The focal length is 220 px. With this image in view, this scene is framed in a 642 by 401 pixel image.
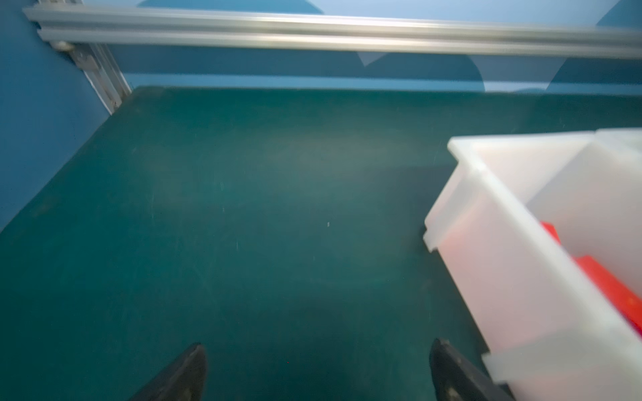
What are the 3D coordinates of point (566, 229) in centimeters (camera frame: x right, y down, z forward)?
(19.6, 1.0, 17.5)

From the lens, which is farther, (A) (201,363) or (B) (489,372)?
(B) (489,372)

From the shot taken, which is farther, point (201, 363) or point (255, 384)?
point (255, 384)

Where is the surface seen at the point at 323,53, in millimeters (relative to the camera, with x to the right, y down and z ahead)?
(10, -240, 357)

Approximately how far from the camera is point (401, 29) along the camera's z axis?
0.30m

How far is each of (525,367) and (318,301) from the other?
0.12m

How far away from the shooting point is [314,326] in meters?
0.15

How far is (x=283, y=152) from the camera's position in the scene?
0.26 m

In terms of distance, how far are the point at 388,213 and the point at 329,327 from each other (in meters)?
0.11

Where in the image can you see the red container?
(612, 289)

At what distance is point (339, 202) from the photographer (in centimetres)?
22.2

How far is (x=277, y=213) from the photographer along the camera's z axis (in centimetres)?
21.0

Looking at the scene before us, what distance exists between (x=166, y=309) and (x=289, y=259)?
9.0 cm

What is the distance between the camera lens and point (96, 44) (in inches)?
12.48

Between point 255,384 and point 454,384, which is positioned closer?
point 454,384

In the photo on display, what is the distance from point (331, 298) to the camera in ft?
0.54

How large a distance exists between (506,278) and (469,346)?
5.5 cm

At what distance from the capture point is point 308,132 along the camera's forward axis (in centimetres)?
29.3
